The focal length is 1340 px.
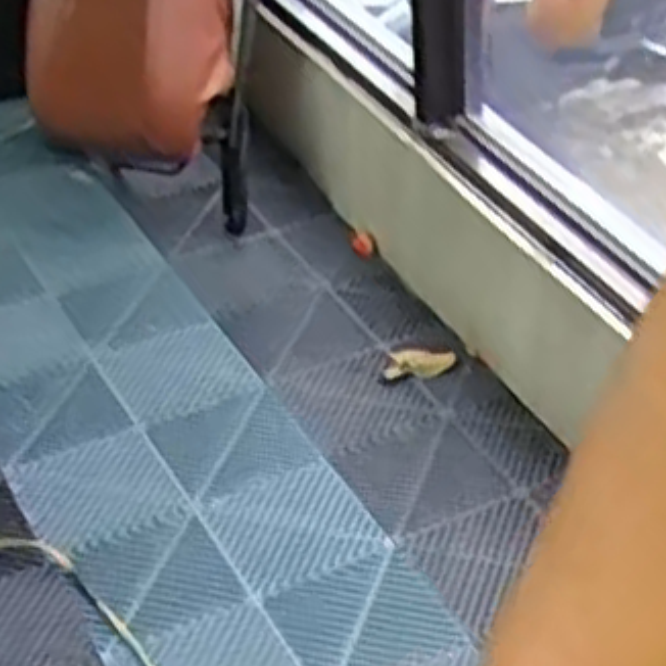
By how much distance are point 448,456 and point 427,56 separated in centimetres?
56.0

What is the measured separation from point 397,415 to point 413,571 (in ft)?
0.921

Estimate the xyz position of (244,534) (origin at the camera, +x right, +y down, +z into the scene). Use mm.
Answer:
(-112, 252, 1683)

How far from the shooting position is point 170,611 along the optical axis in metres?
1.580

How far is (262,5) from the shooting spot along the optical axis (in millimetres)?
2101

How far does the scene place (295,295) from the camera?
2003 millimetres

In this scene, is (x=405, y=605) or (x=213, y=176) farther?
(x=213, y=176)

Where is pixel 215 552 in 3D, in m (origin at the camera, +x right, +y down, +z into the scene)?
(-0.146, 0.272, 1.663)

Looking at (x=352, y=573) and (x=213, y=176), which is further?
(x=213, y=176)

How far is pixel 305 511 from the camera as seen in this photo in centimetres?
170.4

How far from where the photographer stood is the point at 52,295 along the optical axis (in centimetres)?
202.7

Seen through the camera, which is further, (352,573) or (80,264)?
(80,264)

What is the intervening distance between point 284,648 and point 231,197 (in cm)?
83.7

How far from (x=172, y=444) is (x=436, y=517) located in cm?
35.6

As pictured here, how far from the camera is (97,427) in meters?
1.832

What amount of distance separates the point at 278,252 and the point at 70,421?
0.436 m

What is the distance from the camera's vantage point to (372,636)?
5.075 feet

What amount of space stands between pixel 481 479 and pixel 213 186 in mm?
714

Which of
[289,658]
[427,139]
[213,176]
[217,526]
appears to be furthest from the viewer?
[213,176]

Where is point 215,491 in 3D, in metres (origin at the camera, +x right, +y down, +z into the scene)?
(-0.150, 0.203, 1.726)

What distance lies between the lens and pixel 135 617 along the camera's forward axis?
1.573 meters

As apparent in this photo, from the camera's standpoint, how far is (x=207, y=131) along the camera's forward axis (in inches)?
83.79

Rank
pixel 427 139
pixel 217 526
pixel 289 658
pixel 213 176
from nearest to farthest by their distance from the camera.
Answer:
pixel 289 658 → pixel 217 526 → pixel 427 139 → pixel 213 176
